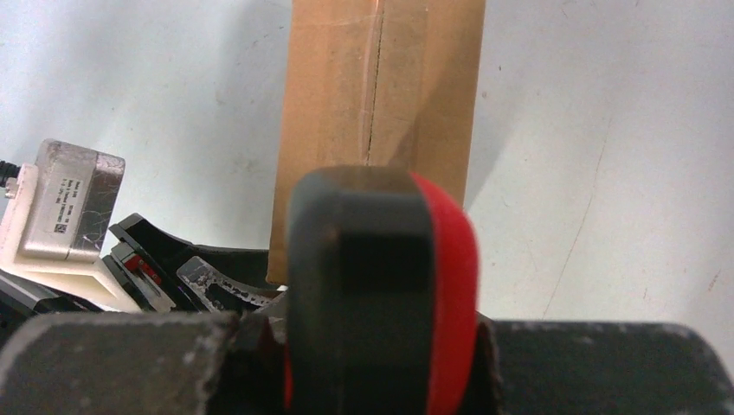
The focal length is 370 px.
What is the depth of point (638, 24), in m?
0.329
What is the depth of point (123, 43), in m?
0.340
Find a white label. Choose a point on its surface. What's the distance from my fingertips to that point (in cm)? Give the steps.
Where the fingertips would meet: pixel (368, 253), depth ≈ 14.9 cm
White label: pixel (67, 203), depth ≈ 13.9 cm
Ahead = object depth − fingertip depth = 13.9 − 14.9 = -1.0 cm
Right of the fingertips ≈ -11.3 cm
Down from the fingertips ≈ -2.0 cm
Total distance = √(ahead² + right² + down²) = √((-1.0)² + (-11.3)² + (-2.0)²) = 11.5 cm
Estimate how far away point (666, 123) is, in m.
0.318
